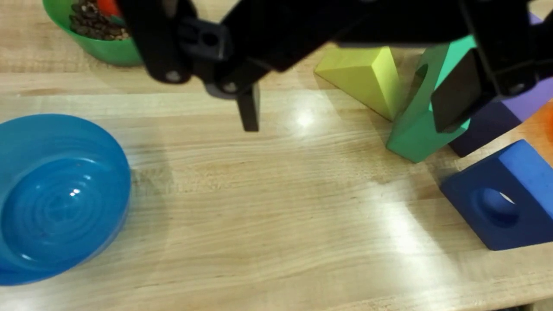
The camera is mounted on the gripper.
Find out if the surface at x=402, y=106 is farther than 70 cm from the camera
No.
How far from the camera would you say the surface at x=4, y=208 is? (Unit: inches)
11.4 in.
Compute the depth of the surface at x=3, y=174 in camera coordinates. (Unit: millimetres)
291 mm.
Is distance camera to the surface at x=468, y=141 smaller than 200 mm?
No.
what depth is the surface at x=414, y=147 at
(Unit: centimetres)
37.1 cm.
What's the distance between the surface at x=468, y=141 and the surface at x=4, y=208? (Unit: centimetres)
49.2 cm.
